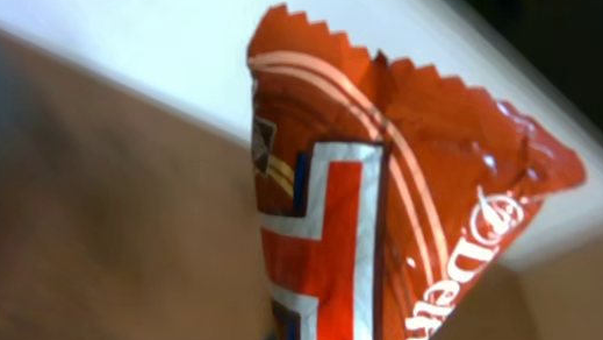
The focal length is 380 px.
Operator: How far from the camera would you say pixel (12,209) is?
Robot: Looks like 42.5 cm.
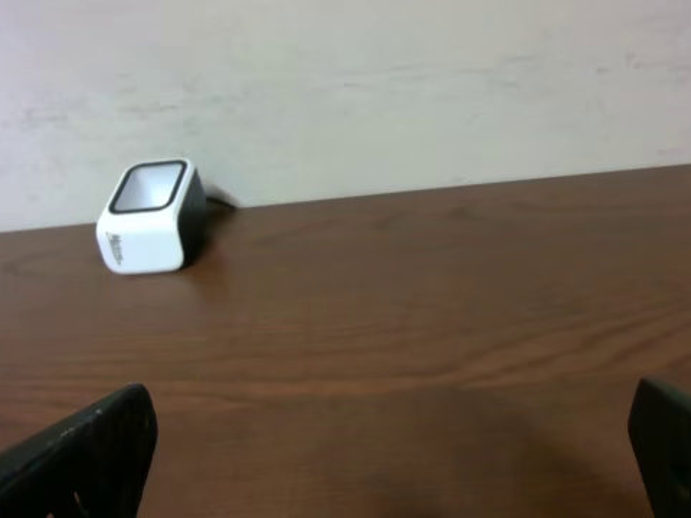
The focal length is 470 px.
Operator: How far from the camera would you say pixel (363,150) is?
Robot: Looks like 57.8 cm.
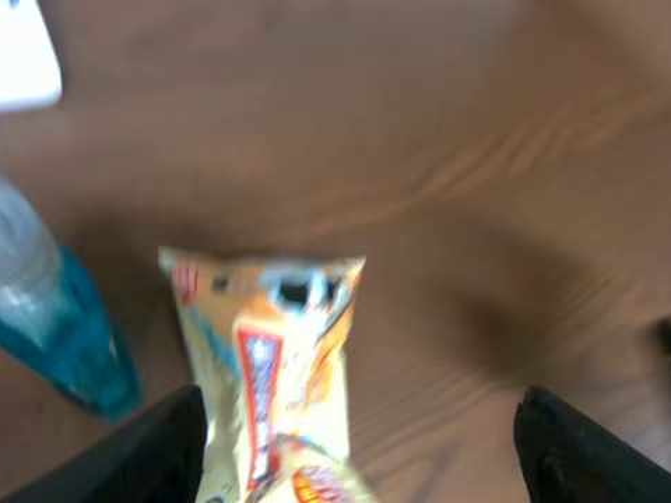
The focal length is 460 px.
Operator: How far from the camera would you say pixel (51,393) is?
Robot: Looks like 26.3 cm.
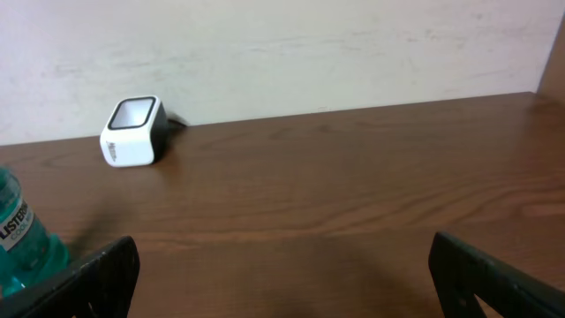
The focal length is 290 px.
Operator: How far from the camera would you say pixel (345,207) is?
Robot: Looks like 35.1 cm.
